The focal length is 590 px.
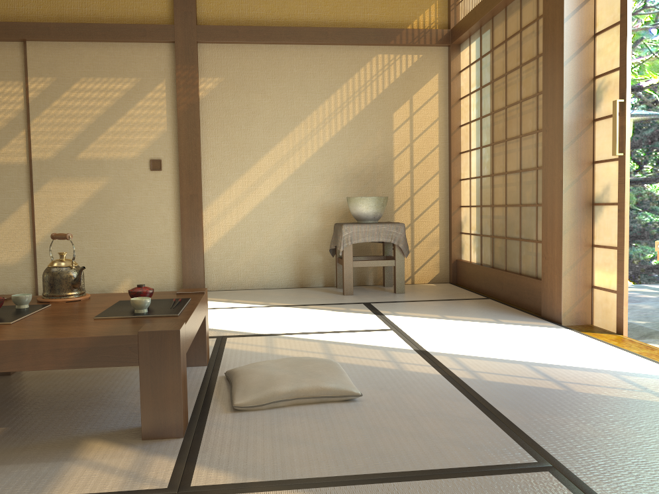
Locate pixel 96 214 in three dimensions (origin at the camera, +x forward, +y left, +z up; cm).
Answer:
(523, 208, 29)

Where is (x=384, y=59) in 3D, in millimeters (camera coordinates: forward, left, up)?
(5449, -510, 1738)

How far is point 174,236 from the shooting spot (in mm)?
5328

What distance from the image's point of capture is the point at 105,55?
5.16 m

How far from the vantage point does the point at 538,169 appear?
3981 mm

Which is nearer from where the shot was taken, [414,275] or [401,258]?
[401,258]

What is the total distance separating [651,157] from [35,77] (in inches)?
322

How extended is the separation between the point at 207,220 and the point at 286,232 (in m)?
0.73

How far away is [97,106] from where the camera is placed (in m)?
5.17

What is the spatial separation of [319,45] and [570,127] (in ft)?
8.77

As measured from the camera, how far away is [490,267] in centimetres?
477

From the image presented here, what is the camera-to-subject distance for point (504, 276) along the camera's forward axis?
4.49m

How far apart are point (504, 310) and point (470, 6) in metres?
2.80

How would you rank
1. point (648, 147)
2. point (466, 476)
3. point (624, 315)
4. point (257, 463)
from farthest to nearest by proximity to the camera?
point (648, 147) > point (624, 315) > point (257, 463) > point (466, 476)

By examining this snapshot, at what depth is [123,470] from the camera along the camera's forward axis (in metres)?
1.65

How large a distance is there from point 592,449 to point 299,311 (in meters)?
2.62

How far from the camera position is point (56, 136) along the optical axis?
203 inches

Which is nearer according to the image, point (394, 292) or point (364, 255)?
point (394, 292)

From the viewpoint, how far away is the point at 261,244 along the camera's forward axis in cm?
542

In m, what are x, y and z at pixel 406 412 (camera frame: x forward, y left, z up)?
(2.08, -0.27, -0.58)

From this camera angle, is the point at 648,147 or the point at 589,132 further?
the point at 648,147

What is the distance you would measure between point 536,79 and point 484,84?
959 millimetres

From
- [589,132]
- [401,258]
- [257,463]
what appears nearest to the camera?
[257,463]
